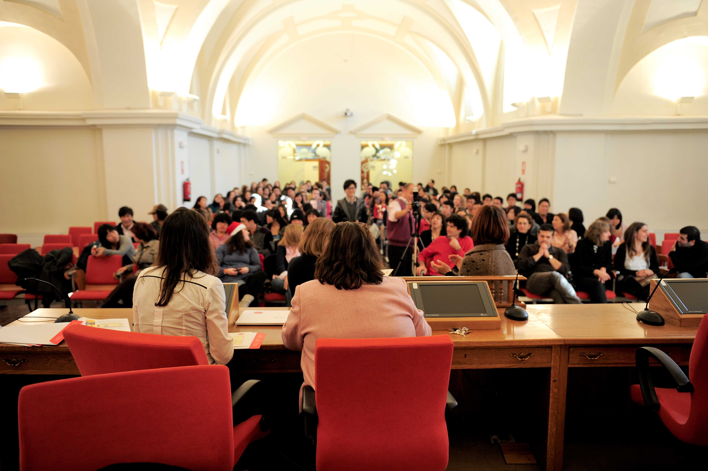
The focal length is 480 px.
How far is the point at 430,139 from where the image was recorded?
20.0m

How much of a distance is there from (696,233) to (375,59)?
1569 centimetres

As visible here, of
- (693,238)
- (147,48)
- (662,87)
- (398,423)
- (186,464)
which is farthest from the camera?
(662,87)

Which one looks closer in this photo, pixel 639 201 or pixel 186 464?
pixel 186 464

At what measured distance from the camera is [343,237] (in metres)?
2.44

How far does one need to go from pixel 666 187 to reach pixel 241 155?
14215 mm

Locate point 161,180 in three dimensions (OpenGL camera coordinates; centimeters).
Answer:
(-405, 117, -1004)

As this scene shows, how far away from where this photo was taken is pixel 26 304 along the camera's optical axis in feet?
22.9

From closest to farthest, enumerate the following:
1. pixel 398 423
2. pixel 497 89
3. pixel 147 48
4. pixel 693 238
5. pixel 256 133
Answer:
1. pixel 398 423
2. pixel 693 238
3. pixel 147 48
4. pixel 497 89
5. pixel 256 133

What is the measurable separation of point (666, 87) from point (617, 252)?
7.56 m

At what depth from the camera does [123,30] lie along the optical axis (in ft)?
29.7

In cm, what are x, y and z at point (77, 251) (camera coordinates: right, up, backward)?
(-443, -26, -764)

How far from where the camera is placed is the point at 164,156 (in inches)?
391

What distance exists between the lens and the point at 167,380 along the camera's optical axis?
161 centimetres

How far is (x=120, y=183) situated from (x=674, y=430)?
10066 millimetres

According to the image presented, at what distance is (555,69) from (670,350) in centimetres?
879

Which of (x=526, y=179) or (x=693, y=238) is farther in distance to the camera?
(x=526, y=179)

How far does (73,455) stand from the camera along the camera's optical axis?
1577 mm

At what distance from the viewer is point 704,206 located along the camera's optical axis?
448 inches

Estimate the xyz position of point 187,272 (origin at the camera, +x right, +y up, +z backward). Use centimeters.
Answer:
(-87, -20, -250)

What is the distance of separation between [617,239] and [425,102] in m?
14.2

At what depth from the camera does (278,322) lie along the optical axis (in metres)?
3.22
